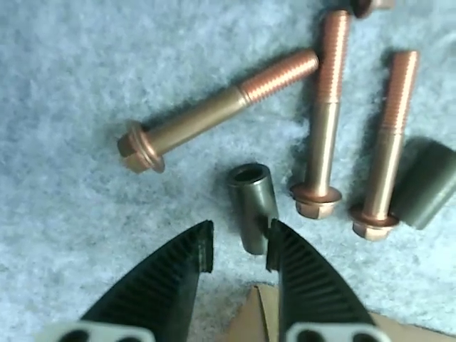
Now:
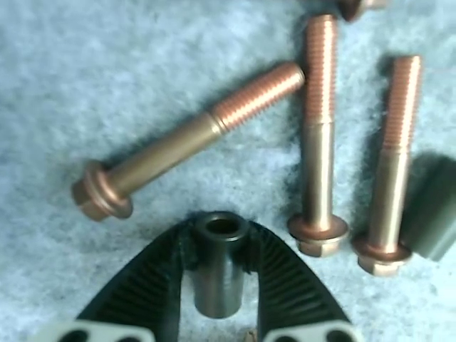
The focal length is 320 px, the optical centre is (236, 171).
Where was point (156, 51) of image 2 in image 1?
[197, 31]
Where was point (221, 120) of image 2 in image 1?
[247, 94]
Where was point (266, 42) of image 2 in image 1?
[289, 30]
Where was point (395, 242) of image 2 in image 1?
[386, 211]
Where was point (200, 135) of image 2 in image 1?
[229, 105]
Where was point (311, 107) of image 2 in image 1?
[322, 88]
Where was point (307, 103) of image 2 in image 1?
[320, 85]
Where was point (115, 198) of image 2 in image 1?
[153, 154]
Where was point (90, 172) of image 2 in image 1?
[135, 130]
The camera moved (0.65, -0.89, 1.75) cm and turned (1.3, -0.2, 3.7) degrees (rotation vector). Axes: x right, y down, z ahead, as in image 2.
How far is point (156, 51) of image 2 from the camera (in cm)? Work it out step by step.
Match in image 1: (197, 31)
Lens distortion: small
With the camera's turn undone = (197, 31) rotated by (-1.3, 0.2, -3.7) degrees = (190, 42)
Disparity in x = 190 − 156 = 34 px
Pixels from centre = 190 − 236 = -46 px
Depth = (focal length × move right − pixels from centre × move ahead) / disparity = (320 × 0.65 − (-46) × 1.75) / 34 = (208 − (-80.5)) / 34 = 288.5 / 34 = 8.5 cm
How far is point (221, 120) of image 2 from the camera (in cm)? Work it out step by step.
Match in image 1: (247, 94)
Lens distortion: small
With the camera's turn undone = (247, 94) rotated by (-1.3, 0.2, -3.7) degrees = (243, 101)
Disparity in x = 243 − 221 = 22 px
Pixels from centre = 243 − 236 = 7 px
Depth = (focal length × move right − pixels from centre × move ahead) / disparity = (320 × 0.65 − 7 × 1.75) / 22 = (208 − 12.25) / 22 = 195.75 / 22 = 8.9 cm
